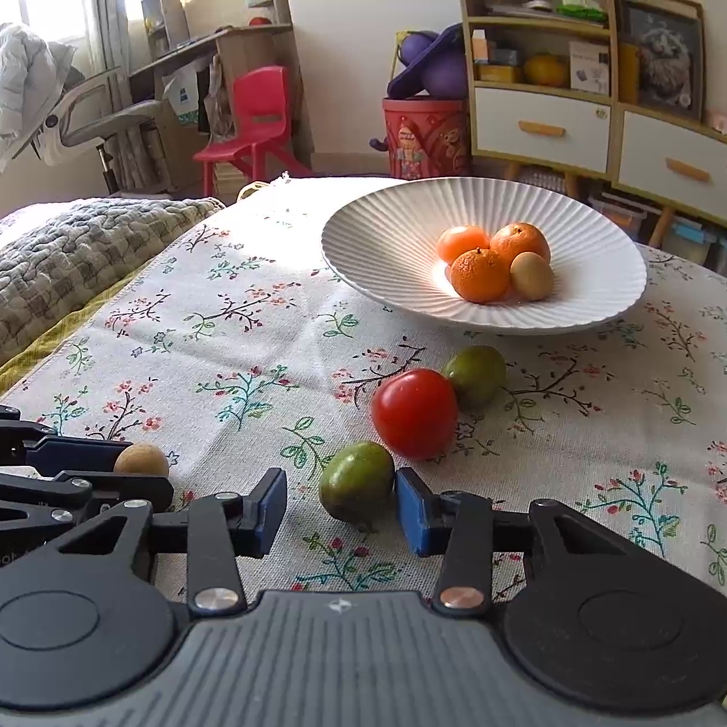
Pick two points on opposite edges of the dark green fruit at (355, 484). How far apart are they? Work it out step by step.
Actual size ≈ 3.1 cm
Opposite edges: (352, 522), (360, 441)
Apparent size = √((360 − 352)² + (522 − 441)²) = 81 px
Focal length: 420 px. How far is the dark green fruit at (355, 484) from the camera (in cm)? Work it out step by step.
Depth = focal length × actual size / apparent size = 420 × 3.1 / 81 = 16.1 cm
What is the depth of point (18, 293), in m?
0.29
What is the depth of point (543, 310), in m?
0.21
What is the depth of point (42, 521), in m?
0.09
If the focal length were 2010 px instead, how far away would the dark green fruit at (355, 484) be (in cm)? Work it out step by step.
Depth = focal length × actual size / apparent size = 2010 × 3.1 / 81 = 76.9 cm
